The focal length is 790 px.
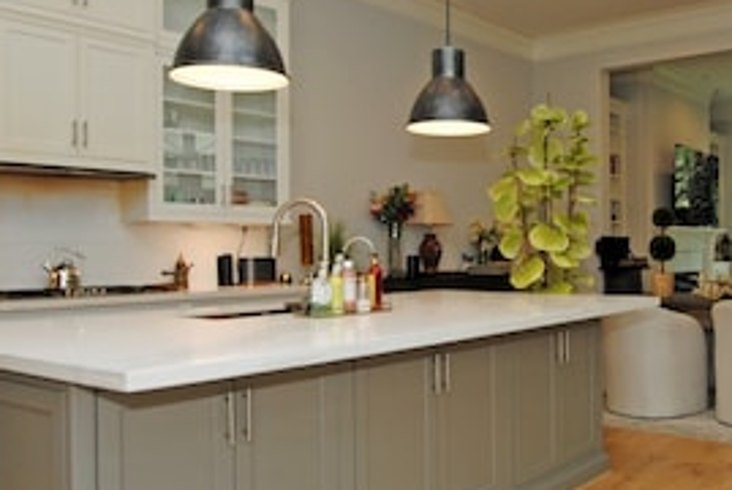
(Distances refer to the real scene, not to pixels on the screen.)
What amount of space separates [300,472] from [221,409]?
36 centimetres

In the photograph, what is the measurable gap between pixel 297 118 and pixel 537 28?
9.89 feet

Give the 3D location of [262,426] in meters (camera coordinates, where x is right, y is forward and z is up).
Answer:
(-0.28, 2.36, -0.52)

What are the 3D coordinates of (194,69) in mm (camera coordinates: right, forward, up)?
(-582, 2940, 623)

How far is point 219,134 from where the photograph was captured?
5123 mm

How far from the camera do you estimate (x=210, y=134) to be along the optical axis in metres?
5.10

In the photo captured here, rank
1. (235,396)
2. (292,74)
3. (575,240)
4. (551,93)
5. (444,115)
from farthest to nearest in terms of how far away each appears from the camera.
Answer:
(551,93), (292,74), (575,240), (444,115), (235,396)

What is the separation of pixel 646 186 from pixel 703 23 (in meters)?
2.72

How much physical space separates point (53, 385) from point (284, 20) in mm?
3820

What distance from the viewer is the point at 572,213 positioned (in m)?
4.33

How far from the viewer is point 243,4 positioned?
2829 mm

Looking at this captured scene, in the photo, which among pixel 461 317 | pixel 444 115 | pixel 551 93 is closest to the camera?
pixel 461 317

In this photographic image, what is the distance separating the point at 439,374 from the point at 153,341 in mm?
1039

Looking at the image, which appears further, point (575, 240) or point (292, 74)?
point (292, 74)

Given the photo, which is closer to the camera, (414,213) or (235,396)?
(235,396)

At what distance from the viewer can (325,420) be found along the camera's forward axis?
252 centimetres

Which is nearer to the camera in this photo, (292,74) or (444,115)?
(444,115)

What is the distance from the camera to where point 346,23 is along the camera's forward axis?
6274 mm

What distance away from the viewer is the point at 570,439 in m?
3.61

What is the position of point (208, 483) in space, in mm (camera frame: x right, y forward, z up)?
(-404, 2226, -637)

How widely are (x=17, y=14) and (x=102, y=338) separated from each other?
241 centimetres

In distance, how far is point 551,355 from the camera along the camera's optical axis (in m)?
3.49

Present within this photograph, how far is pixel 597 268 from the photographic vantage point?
7755 millimetres
